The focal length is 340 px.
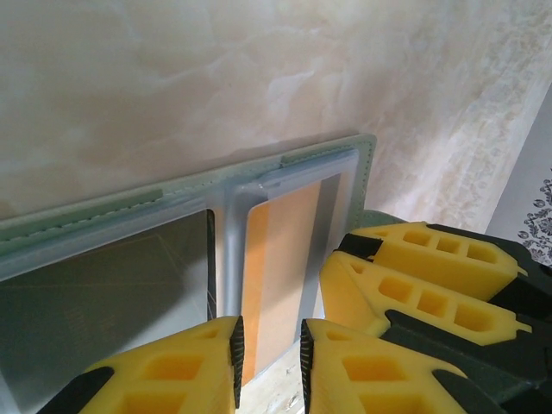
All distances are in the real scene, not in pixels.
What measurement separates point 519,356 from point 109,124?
0.117m

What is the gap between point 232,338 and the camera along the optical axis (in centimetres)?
7.8

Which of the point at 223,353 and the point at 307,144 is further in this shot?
the point at 307,144

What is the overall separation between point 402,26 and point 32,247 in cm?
15.0

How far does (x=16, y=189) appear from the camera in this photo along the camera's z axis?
2.60 inches

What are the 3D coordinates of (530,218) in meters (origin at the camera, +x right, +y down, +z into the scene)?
(0.418, 0.014, 0.539)

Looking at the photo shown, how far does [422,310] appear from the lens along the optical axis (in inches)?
4.33

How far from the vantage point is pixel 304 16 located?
0.328 feet

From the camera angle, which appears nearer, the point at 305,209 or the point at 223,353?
the point at 223,353

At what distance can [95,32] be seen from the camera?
2.55 inches

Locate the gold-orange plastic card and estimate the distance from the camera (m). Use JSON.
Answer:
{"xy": [276, 259], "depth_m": 0.130}

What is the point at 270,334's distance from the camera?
0.150 meters

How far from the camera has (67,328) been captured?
8.0cm

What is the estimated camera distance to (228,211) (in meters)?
0.104

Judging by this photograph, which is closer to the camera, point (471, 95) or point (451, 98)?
point (451, 98)

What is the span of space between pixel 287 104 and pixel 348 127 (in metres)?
0.040

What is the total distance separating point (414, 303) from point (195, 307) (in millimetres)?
70

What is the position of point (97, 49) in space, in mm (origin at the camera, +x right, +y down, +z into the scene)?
(-34, -32, 66)
